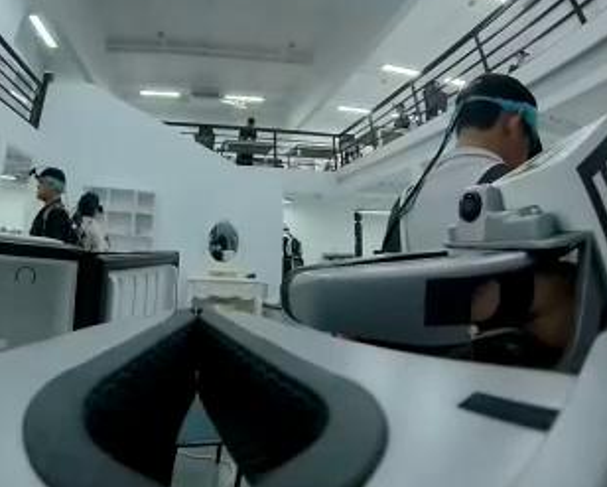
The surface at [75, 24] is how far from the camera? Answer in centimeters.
319.6
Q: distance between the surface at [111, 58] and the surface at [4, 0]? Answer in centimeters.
346.0
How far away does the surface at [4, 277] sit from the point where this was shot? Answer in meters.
0.435
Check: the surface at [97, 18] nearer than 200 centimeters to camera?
no
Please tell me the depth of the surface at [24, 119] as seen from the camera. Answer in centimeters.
272.7
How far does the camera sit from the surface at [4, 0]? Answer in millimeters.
1648
